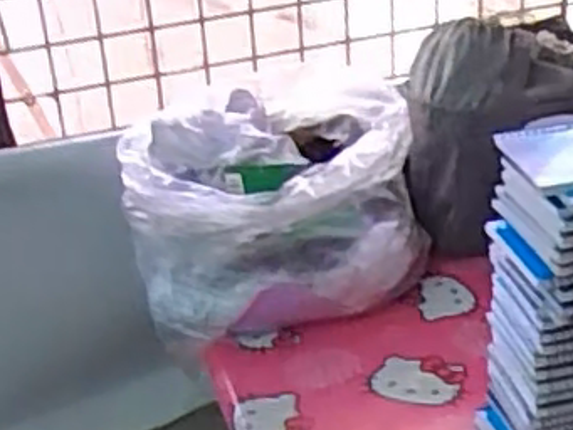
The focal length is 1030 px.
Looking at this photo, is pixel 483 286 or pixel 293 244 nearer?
pixel 293 244

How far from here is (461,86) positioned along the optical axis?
3.465ft

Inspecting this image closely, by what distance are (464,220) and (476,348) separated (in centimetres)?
18.1

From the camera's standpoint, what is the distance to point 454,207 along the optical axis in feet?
3.664

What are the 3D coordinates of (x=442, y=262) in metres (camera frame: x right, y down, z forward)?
(0.169, 0.052, 1.117)

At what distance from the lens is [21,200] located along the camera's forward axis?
1.106 metres

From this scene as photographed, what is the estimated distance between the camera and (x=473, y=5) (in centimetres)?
118.7

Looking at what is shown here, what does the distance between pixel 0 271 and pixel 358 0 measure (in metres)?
0.500

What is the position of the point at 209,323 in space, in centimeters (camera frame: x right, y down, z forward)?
(-7.7, 10.7, 102.3)

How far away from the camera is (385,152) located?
0.974m

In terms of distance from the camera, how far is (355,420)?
0.923m

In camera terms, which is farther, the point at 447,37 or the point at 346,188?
the point at 447,37

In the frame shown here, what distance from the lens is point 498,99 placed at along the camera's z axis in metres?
1.063

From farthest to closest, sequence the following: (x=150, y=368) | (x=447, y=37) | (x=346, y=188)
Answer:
1. (x=150, y=368)
2. (x=447, y=37)
3. (x=346, y=188)

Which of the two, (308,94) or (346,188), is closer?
(346,188)

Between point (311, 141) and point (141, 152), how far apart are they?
0.178 m

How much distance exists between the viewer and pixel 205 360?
1.022 meters

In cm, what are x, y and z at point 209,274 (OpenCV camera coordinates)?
(-7.5, 5.8, 99.8)

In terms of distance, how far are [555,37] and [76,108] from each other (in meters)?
0.524

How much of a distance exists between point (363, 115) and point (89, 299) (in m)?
0.373

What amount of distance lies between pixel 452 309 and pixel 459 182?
0.139 metres

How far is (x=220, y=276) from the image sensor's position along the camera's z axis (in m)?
0.994

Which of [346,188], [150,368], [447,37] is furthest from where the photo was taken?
[150,368]
